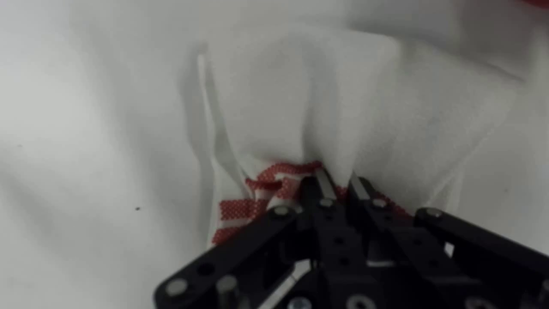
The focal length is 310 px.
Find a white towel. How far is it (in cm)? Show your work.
Pixel: (363, 102)
Edges: (208, 137), (507, 112)
Apparent span = √((507 − 208)² + (137 − 112)²) = 300 px
Real span ≈ 14.5 cm
Distance = focal length × real span / apparent span = 310 × 14.5 / 300 = 15.0 cm
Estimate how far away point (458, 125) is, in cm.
14.8
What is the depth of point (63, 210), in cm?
18.0
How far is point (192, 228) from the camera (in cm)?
18.6
